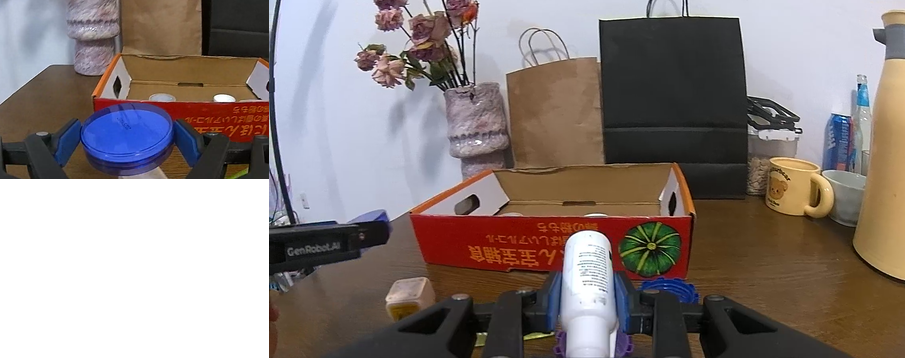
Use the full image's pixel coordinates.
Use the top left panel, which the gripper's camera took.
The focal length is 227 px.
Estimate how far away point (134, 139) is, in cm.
13.2
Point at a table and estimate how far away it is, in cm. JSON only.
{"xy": [44, 95], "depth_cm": 45.1}
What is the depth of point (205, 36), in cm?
53.0
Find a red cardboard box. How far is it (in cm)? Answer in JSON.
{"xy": [202, 117], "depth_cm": 27.2}
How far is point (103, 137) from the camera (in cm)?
13.5
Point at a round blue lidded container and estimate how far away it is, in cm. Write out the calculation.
Pixel: (126, 136)
Edge pixels: (83, 149), (174, 129)
Apparent span = sqrt((174 - 83)^2 + (149 - 129)^2) = 93 px
Physical span ≈ 5.7 cm
Depth = focal length * physical span / apparent span = 227 * 5.7 / 93 = 13.9 cm
